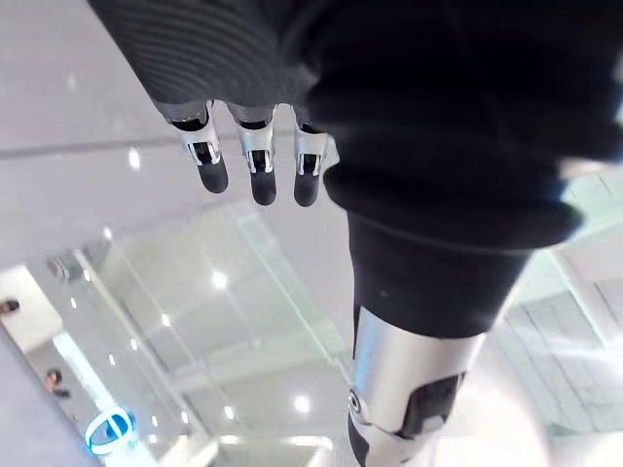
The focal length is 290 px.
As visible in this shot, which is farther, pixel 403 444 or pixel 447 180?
pixel 403 444

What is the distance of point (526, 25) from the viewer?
0.035m

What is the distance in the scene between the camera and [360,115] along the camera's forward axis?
0.046m

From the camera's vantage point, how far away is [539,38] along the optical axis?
0.035 metres

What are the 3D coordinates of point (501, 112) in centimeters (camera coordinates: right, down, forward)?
(2.5, -1.8, 4.0)

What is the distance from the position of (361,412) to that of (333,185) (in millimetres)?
58

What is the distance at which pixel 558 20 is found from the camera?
0.110ft

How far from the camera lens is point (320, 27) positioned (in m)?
0.044

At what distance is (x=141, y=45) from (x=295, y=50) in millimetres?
30

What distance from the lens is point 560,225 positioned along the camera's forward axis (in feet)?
0.145

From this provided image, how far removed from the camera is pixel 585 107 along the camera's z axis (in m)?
0.038

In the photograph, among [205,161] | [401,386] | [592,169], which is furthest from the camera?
[205,161]

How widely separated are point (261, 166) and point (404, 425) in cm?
13.8

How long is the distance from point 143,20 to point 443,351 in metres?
0.083

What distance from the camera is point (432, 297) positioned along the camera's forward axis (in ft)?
0.182

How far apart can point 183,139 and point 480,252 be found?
0.366 ft

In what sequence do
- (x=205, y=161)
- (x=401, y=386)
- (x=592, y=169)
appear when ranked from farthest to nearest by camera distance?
1. (x=205, y=161)
2. (x=401, y=386)
3. (x=592, y=169)

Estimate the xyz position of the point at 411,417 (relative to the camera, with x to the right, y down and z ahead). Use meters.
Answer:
(0.022, 0.042, 0.069)

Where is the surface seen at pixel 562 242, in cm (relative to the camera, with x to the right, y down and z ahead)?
(3.9, 0.0, 4.6)

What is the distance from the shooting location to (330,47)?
0.145 feet

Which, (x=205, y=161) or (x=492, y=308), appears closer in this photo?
(x=492, y=308)

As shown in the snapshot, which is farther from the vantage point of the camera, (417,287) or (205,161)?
(205,161)

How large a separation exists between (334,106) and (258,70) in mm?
19
